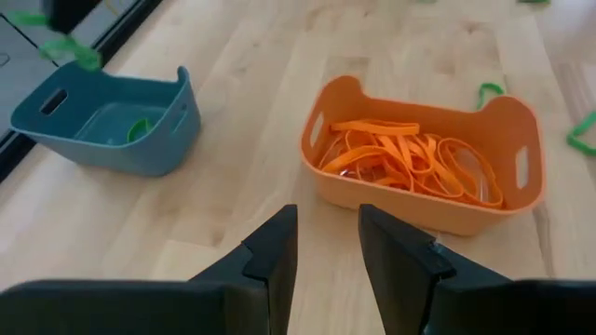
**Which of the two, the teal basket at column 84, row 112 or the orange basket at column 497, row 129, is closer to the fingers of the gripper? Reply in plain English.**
Between the teal basket at column 84, row 112 and the orange basket at column 497, row 129, the closer to the fingers is the orange basket.

